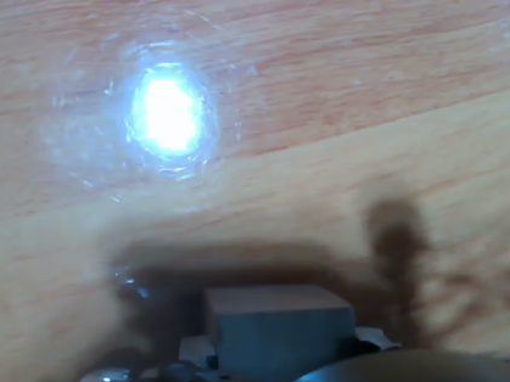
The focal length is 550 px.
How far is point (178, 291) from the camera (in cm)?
23.9
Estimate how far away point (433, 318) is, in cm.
24.7
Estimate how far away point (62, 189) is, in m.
0.233
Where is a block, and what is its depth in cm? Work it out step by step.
Location: (280, 327)
Edge pixels: (210, 339), (354, 335)
Apparent size = sqrt((354 - 210)^2 + (339 - 335)^2) = 144 px
Real size: about 4.6 cm
Depth = focal length * real size / apparent size = 550 * 4.6 / 144 = 17.6 cm
